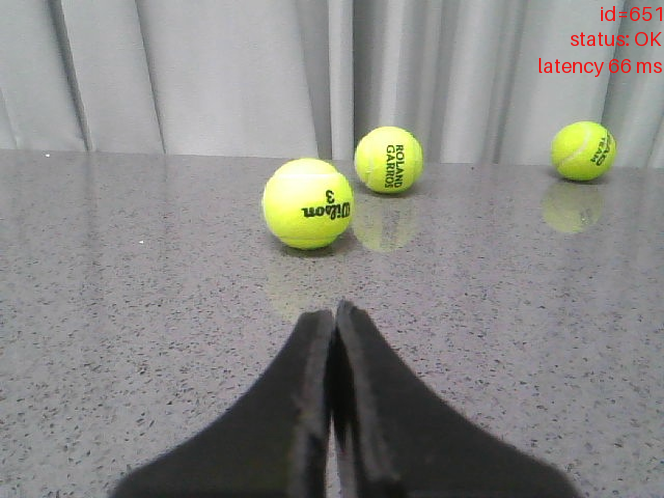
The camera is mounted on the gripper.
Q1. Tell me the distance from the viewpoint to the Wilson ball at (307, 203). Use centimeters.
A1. Approximately 35.0 cm

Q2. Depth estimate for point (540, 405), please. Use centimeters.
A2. Approximately 23.3 cm

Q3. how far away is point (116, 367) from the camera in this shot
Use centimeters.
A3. Approximately 25.1 cm

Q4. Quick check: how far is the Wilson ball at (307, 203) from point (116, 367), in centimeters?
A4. Approximately 15.8 cm

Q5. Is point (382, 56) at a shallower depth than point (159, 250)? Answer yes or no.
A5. No

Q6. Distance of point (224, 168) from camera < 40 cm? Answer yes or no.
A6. No

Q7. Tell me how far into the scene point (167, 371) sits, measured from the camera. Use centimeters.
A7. Approximately 24.8 cm

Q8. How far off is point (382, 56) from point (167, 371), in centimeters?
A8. Approximately 46.6 cm

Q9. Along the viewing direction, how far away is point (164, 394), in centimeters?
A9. Approximately 23.4 cm

